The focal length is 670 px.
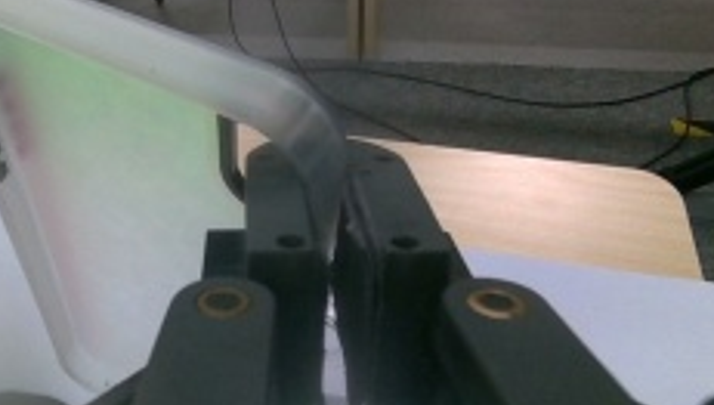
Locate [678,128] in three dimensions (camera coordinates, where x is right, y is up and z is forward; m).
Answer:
(0.666, 0.160, 1.511)

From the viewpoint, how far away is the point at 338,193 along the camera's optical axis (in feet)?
0.324

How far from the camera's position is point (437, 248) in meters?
0.080

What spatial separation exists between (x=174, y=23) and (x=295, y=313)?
1.866m

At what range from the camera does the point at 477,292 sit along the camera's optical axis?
3.03 inches

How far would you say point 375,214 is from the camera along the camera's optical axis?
87 millimetres

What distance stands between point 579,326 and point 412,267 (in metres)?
0.285

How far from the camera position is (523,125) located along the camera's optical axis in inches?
60.09

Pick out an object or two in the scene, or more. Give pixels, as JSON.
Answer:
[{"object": "case", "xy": [115, 156]}]

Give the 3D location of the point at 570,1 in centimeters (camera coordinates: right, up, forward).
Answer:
(55.6, 53.4, 183.8)

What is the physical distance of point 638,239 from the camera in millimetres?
412

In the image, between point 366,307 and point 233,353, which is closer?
point 233,353

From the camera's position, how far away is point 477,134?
1510 mm

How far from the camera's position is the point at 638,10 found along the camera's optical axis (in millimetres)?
1807

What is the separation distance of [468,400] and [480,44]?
172.9 cm

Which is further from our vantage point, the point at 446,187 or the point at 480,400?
the point at 446,187

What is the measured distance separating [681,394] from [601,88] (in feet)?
4.580

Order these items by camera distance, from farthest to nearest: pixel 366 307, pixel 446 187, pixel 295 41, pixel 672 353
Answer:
pixel 295 41 > pixel 446 187 > pixel 672 353 > pixel 366 307
